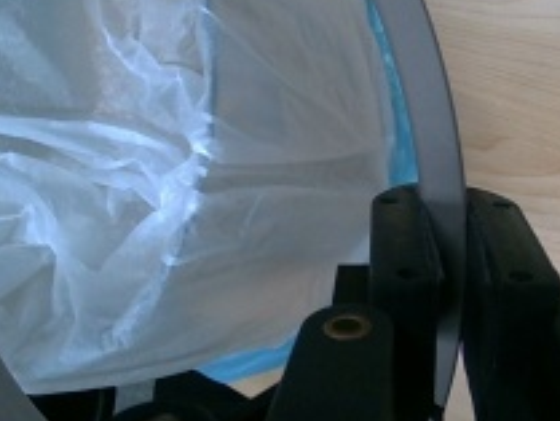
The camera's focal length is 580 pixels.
- closer to viewer the spot at pixel <464, 293> vs the spot at pixel <547, 124>: The spot at pixel <464, 293>.
- larger camera distance the spot at pixel <531, 331> or the spot at pixel <438, 186>: The spot at pixel <438, 186>.
- measured depth of the spot at pixel <518, 390>: 0.073 m.
- the spot at pixel <427, 87> depth (from camera): 0.086 m.
